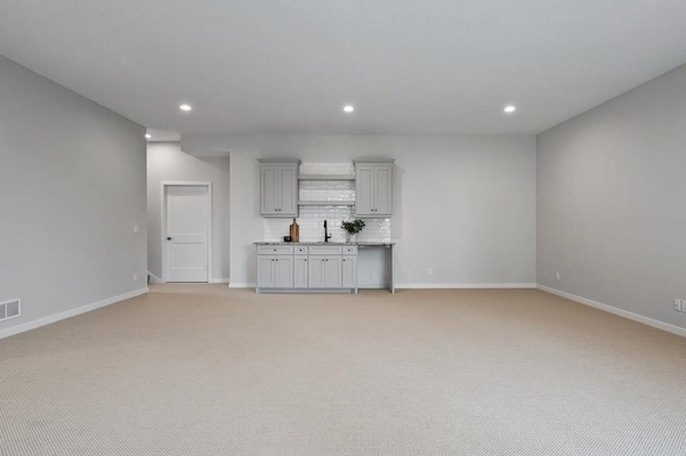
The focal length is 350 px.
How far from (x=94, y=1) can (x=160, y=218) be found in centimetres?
534

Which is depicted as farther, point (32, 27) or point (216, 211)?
point (216, 211)

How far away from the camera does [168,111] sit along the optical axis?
17.6 ft

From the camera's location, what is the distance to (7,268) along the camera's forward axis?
3.68 meters

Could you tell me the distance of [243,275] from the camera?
6739 millimetres

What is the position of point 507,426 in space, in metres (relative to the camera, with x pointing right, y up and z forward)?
(0.91, -1.10, 1.93)

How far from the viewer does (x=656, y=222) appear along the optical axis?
4079 mm

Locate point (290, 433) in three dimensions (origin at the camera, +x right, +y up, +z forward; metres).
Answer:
(-0.28, -1.10, 1.87)

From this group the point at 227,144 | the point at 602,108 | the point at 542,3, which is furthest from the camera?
the point at 227,144

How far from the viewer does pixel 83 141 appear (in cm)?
480

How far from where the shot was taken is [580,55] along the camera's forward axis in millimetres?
3613

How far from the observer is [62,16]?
9.89 feet

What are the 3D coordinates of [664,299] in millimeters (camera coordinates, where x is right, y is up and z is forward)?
(3639, -807, 3954)

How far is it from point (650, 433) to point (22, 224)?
5.64 m

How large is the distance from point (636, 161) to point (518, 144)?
246 centimetres

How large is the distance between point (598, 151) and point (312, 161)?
15.0ft

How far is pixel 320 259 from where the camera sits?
6.11m

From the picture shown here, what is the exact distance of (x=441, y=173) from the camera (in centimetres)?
672

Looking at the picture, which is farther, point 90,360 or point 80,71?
point 80,71

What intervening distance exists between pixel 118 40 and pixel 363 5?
237 centimetres

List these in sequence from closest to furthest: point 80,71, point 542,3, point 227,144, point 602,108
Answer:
1. point 542,3
2. point 80,71
3. point 602,108
4. point 227,144

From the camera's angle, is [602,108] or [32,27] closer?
[32,27]

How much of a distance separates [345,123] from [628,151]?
13.1 ft
